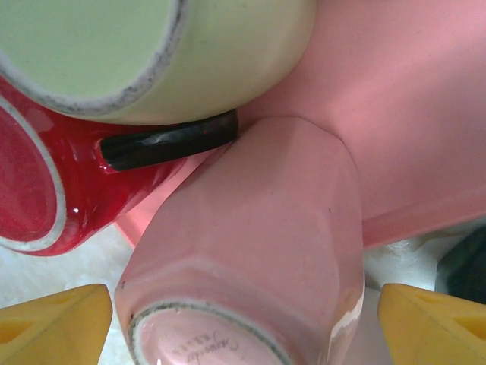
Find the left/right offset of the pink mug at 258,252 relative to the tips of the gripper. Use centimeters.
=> right 0.3
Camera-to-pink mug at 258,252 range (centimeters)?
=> 7.1
